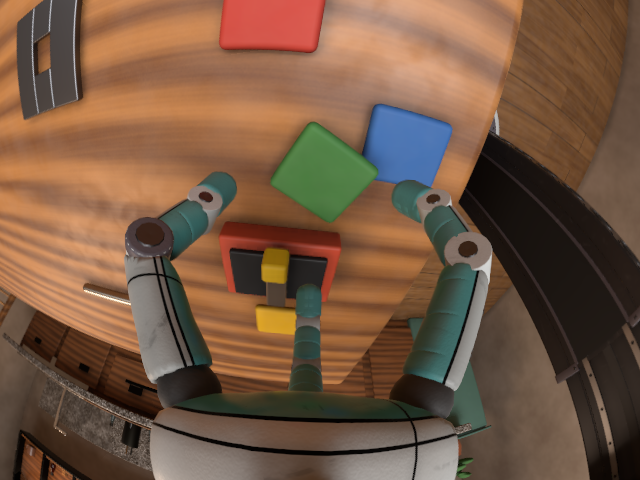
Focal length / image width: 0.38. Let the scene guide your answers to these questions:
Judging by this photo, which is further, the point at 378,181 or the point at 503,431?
the point at 503,431

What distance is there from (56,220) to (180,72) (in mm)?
276

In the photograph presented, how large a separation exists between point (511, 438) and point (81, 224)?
247.9cm

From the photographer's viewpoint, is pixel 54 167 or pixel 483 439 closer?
pixel 54 167

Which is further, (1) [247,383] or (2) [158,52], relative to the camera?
(1) [247,383]

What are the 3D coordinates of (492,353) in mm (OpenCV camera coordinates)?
(1470, 967, 1577)

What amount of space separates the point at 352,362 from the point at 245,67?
45.3cm

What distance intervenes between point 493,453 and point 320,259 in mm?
2443

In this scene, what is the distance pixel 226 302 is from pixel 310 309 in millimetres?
183

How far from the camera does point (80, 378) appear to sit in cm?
85.0

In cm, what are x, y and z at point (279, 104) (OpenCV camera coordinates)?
(-2.6, -8.7, 14.0)

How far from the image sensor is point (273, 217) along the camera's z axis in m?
0.199

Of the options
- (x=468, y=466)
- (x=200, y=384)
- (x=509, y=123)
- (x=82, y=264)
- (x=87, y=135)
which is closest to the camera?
(x=200, y=384)

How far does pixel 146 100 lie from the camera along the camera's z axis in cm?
12.6

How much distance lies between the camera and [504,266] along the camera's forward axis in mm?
399

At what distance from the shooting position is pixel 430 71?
12.2 centimetres

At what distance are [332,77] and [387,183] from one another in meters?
0.088

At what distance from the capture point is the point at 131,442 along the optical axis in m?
0.711

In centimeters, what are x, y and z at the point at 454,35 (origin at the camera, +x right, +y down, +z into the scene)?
(8.7, -13.2, 10.3)

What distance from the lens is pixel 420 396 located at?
42mm

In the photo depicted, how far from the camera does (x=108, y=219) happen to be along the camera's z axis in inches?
7.59

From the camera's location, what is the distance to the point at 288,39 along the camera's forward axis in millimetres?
105

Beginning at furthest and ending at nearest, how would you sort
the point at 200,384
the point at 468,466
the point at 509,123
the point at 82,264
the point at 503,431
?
1. the point at 468,466
2. the point at 503,431
3. the point at 509,123
4. the point at 82,264
5. the point at 200,384
